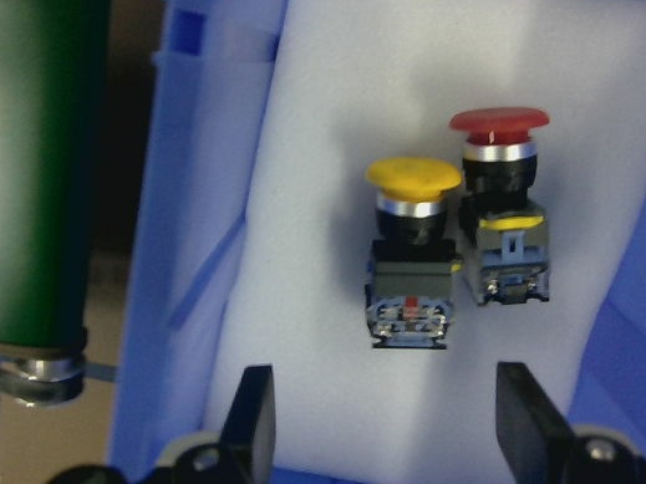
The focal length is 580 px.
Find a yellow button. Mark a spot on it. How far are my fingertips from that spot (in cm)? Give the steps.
Where the fingertips would meet: pixel (383, 393), depth ≈ 16.0 cm
Yellow button: pixel (406, 178), depth ≈ 23.0 cm
Ahead = object depth - fingertip depth = 23.0 - 16.0 = 7.0 cm
Right of the fingertips ≈ 1.4 cm
Down from the fingertips ≈ -6.0 cm
Straight-line distance = √(ahead² + right² + down²) = √(7.0² + 1.4² + (-6.0)²) = 9.3 cm
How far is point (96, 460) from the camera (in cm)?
32.7
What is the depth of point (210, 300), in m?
0.219
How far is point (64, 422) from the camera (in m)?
0.322
